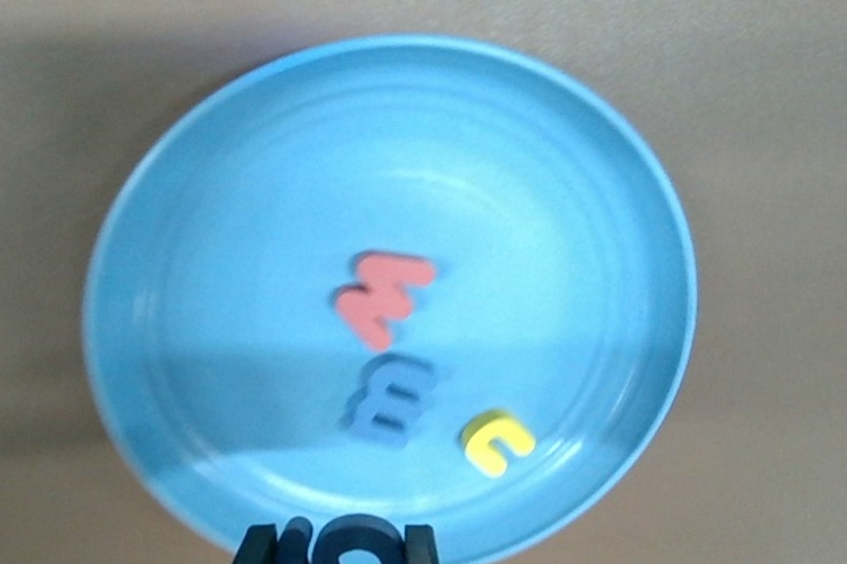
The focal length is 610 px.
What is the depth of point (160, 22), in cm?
17.3
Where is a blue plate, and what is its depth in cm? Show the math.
Pixel: (461, 155)
Edges: (90, 264), (693, 333)
Apparent size = sqrt((693 - 90)**2 + (333 - 264)**2) = 607 px
Physical size ~ 19.3 cm
Depth = focal length * physical size / apparent size = 610 * 19.3 / 607 = 19.4 cm
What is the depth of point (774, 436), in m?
0.26
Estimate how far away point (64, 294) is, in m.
0.21
